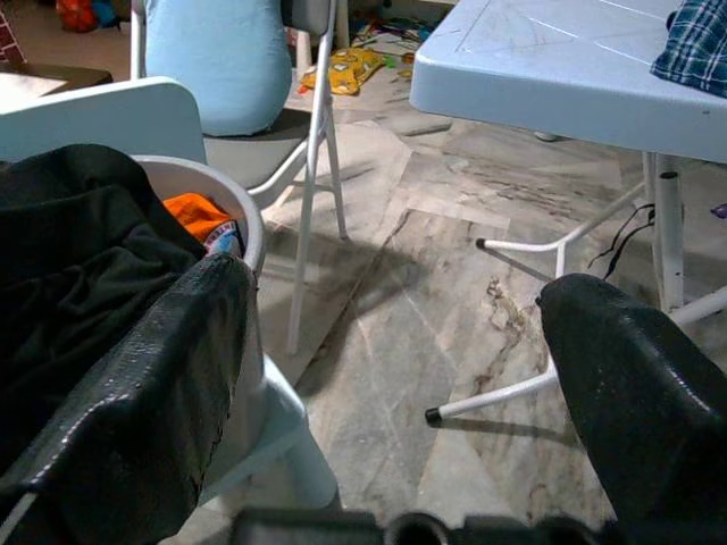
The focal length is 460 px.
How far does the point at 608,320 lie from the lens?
7.8 centimetres

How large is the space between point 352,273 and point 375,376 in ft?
1.00

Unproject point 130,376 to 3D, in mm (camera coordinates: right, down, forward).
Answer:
(-31, 14, 61)

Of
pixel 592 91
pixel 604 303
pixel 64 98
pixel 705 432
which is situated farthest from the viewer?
pixel 64 98

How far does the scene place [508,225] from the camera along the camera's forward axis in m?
1.33

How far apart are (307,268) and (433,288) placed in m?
0.33

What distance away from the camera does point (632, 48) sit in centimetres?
37.0

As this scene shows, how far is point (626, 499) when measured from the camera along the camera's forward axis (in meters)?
0.07

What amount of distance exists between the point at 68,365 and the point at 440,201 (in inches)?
48.39

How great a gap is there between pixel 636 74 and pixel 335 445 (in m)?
0.78

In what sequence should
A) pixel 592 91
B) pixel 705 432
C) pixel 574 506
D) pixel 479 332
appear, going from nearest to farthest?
pixel 705 432 < pixel 592 91 < pixel 574 506 < pixel 479 332

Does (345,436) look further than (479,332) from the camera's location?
No

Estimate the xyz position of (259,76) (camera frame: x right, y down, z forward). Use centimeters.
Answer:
(-19.3, -35.9, 84.9)

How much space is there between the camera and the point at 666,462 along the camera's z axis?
66 mm

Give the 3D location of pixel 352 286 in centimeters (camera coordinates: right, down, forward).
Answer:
(-2.9, 4.2, 116.6)

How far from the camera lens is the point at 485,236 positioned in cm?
129.8

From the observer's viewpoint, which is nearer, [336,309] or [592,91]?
[592,91]

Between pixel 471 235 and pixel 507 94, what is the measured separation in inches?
37.90

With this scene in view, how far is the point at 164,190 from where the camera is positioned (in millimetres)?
516

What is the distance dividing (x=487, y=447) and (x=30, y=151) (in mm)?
859

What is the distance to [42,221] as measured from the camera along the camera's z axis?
0.33 m

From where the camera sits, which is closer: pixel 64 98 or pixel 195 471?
pixel 195 471

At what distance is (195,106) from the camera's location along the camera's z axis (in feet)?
1.92
